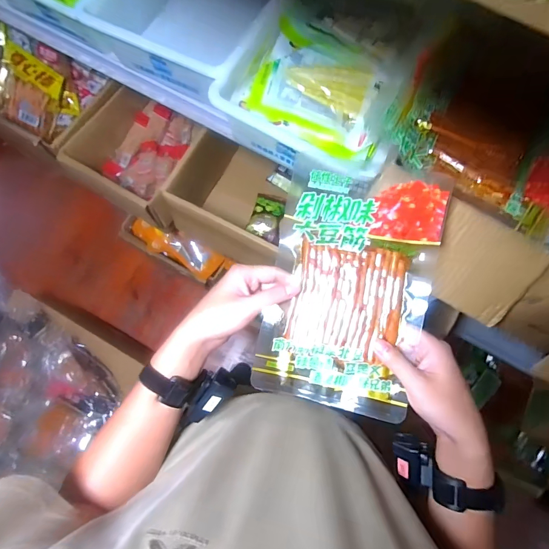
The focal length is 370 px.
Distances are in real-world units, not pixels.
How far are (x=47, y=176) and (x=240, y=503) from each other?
175.7 cm

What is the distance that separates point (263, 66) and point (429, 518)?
668 mm

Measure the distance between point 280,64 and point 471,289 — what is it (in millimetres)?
463

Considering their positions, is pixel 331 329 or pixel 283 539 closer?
pixel 283 539

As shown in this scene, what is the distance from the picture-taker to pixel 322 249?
1.418 feet

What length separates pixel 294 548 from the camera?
9.77 inches

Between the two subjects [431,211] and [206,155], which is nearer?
[431,211]

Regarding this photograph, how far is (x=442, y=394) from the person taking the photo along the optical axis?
1.248 ft

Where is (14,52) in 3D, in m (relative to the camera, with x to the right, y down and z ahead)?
(-0.651, -0.556, 0.933)

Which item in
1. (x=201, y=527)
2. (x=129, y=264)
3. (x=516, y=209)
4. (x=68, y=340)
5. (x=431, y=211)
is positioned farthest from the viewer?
(x=129, y=264)

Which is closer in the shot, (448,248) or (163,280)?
(448,248)

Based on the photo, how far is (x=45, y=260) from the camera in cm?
156.7

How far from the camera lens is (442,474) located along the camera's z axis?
396 millimetres

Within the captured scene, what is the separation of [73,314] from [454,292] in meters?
1.642

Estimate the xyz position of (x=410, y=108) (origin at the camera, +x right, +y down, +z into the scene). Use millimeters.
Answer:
(178, -217, 487)

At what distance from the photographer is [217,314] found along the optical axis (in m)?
0.417

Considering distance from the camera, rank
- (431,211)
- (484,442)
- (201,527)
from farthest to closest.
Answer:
(431,211)
(484,442)
(201,527)

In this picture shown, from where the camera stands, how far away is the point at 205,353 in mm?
436

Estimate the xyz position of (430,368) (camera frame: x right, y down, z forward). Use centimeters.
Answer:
(16.3, 9.8, 39.0)

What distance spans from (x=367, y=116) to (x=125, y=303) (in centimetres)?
127.2

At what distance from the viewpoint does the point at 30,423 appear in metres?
1.098

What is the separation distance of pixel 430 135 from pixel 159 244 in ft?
2.897

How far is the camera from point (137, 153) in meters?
1.034
